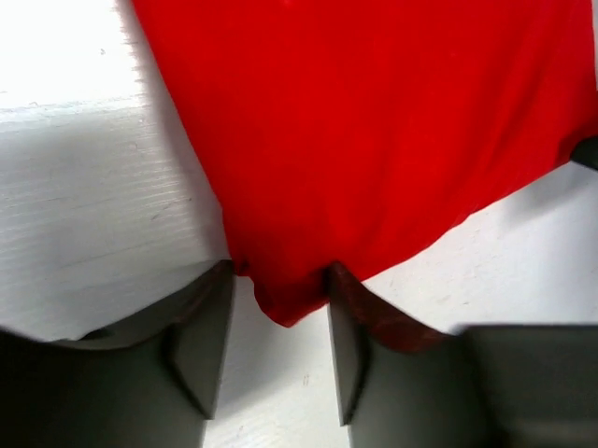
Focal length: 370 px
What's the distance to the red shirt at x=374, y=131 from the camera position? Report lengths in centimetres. Looks like 15.8 centimetres.
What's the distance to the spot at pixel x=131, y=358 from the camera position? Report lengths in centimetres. Looks like 6.0 centimetres.
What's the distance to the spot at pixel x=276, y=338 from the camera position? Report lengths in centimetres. Looks like 17.4 centimetres.
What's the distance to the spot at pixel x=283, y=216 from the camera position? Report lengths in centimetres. Looks like 14.8 centimetres.
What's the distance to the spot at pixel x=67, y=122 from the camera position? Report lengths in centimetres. Looks like 11.2 centimetres.
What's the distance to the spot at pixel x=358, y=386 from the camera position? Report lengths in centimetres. Looks like 7.9 centimetres.
